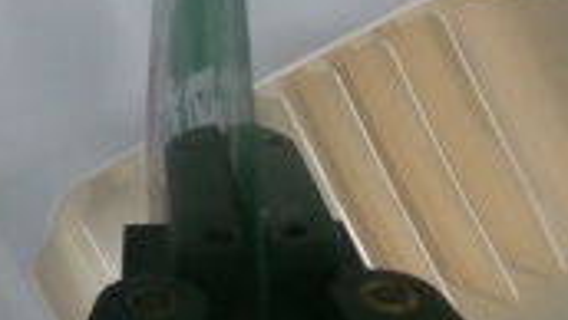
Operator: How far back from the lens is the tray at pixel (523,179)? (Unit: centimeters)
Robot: 35.2cm
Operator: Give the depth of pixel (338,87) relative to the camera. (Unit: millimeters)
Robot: 342mm
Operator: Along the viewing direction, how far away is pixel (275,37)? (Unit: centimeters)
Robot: 36.0cm
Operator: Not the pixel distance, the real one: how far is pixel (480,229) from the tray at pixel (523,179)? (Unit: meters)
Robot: 0.030m
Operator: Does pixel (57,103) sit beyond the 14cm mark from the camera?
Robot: yes
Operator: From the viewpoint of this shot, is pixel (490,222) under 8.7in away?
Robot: no
